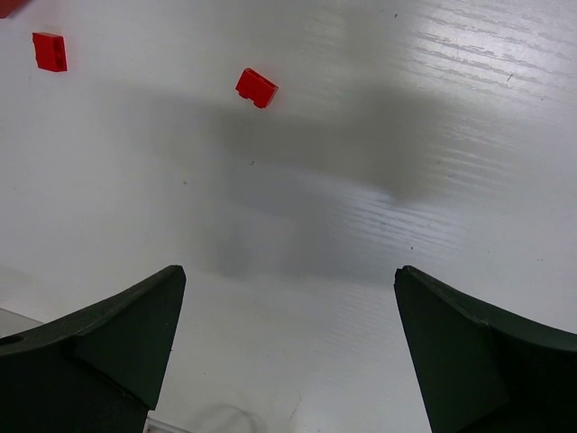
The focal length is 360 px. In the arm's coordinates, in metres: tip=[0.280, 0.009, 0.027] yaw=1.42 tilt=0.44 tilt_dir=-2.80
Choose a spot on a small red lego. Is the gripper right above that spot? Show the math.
Small red lego: at (253, 86)
Spot straight below the gripper: (307, 223)
Offset right in the image ≈ -0.024 m
Offset up in the image ≈ 0.069 m
Image right, in the arm's axes = (cos(yaw), sin(yaw)) = (cos(1.42), sin(1.42)) = (0.150, 0.989)
Image up, in the arm's axes = (-sin(yaw), cos(yaw)) = (-0.989, 0.150)
Move = offset right × image right + offset up × image up = -0.024 × (0.150, 0.989) + 0.069 × (-0.989, 0.150) = (-0.072, -0.013) m
New position = tip + move = (0.280, 0.009) + (-0.072, -0.013) = (0.208, -0.004) m
Length of the move = √((-0.072)² + (-0.013)²) = 0.073 m
Lined up (within 0.02 m)? 0.073 ≥ 0.02, so no
